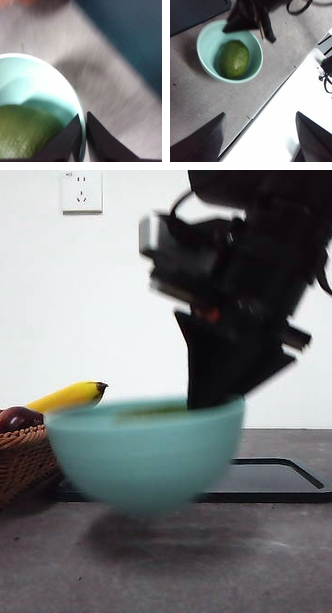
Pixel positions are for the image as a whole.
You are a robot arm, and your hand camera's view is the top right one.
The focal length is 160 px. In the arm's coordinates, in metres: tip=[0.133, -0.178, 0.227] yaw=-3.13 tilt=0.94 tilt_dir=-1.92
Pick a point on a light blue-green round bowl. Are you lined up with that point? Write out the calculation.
Light blue-green round bowl: at (210, 35)
Where the gripper would land, going straight down: (211, 144)
Error right in the image ~ -0.042 m
Error up in the image ~ 0.186 m
Image right, in the arm's axes = (cos(yaw), sin(yaw)) = (cos(-3.13), sin(-3.13)) = (-1.000, -0.012)
Image up, in the arm's axes = (-sin(yaw), cos(yaw)) = (0.012, -1.000)
Move = error right * image right + error up * image up = -0.042 * (-1.000, -0.012) + 0.186 * (0.012, -1.000) = (0.044, -0.185) m
Target = tip + move = (0.133, -0.178) + (0.044, -0.185) = (0.177, -0.363) m
Length of the move = sqrt(0.044**2 + (-0.185)**2) = 0.190 m
Lined up (within 0.02 m)? 0.190 >= 0.02, so no
